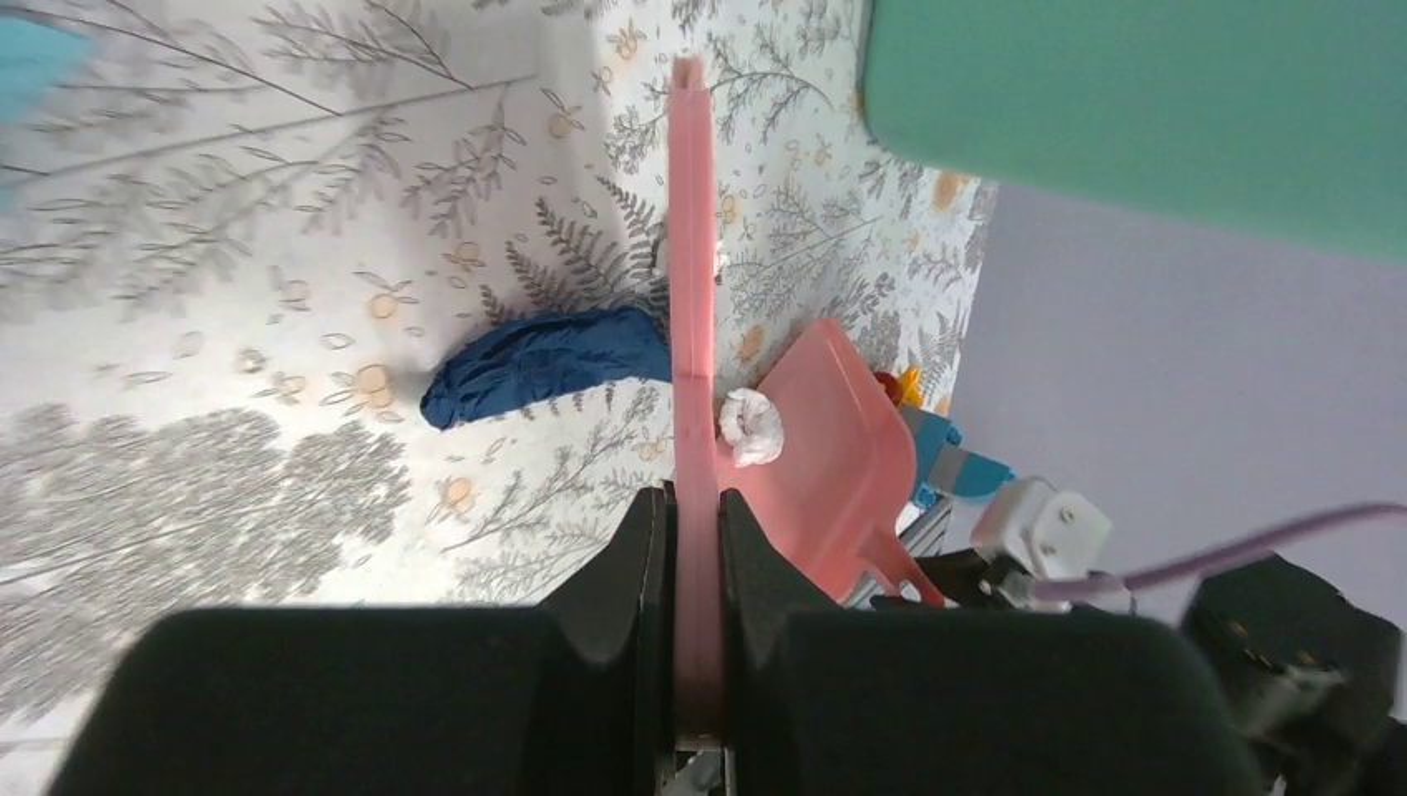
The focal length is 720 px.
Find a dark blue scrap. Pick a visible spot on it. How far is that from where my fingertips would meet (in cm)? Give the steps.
Where the fingertips would meet: at (696, 495), depth ≈ 14.9 cm
Dark blue scrap: at (550, 355), depth ≈ 27.5 cm
Forward = object depth − fingertip depth = 27.5 − 14.9 = 12.6 cm
Right of the fingertips ≈ -5.8 cm
Down from the fingertips ≈ -3.8 cm
Distance = √(forward² + right² + down²) = √(12.6² + (-5.8)² + (-3.8)²) = 14.4 cm
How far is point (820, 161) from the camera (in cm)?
38.7
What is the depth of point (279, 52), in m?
0.18
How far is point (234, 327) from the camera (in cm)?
19.5
